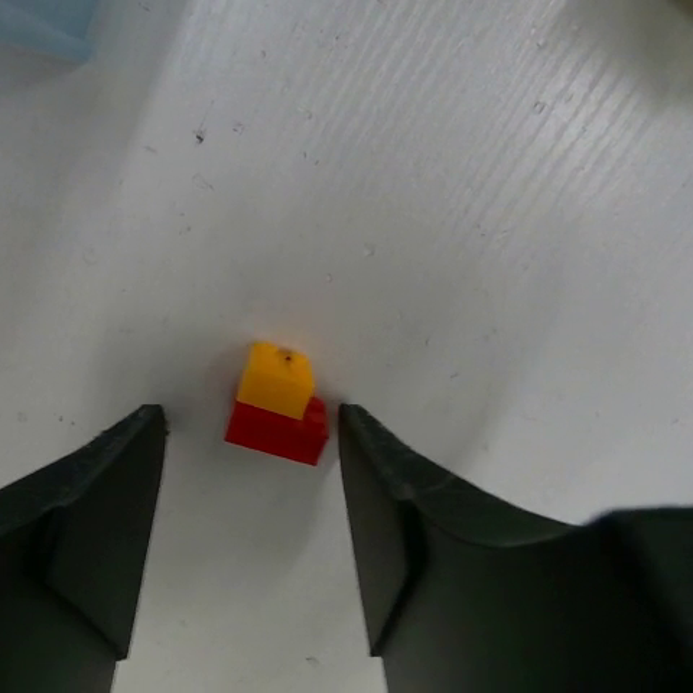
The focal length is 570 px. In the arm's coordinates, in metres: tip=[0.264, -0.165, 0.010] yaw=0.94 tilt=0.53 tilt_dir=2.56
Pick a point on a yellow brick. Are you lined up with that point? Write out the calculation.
Yellow brick: pixel (276, 383)
Spot straight below the gripper: (247, 416)
Offset right in the picture: about 0.008 m
Offset up in the picture: about 0.013 m
Picture right, in the arm's axes = (cos(yaw), sin(yaw)) = (cos(0.94), sin(0.94)) = (0.590, 0.808)
Picture up, in the arm's axes = (-sin(yaw), cos(yaw)) = (-0.808, 0.590)
Move = offset right * picture right + offset up * picture up = 0.008 * (0.590, 0.808) + 0.013 * (-0.808, 0.590) = (-0.006, 0.014) m
New position = tip + move = (0.264, -0.165) + (-0.006, 0.014) = (0.258, -0.151) m
Length of the move = sqrt((-0.006)^2 + 0.014^2) = 0.015 m
Lined up (within 0.02 m)? 0.015 < 0.02, so yes
